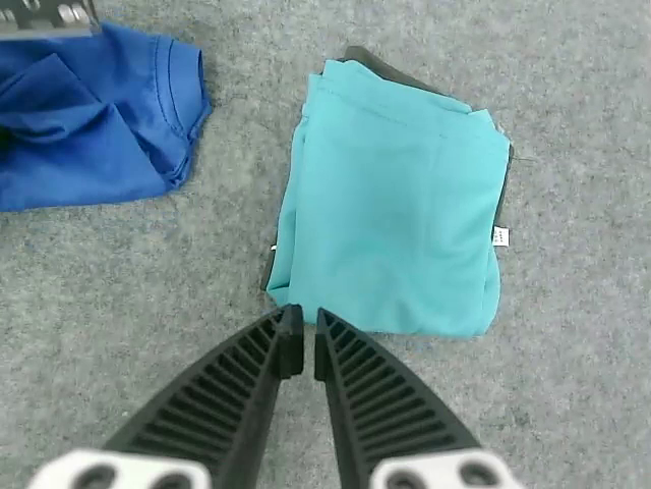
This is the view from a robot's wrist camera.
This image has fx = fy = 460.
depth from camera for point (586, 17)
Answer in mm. Roughly 425 mm from the viewpoint.
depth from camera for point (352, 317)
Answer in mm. Roughly 297 mm from the viewpoint.
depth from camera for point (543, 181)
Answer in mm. Roughly 387 mm from the viewpoint.
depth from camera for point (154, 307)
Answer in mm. Roughly 287 mm from the viewpoint.
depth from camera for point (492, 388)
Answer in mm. Roughly 350 mm from the viewpoint.
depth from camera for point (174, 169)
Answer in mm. Roughly 291 mm from the viewpoint.
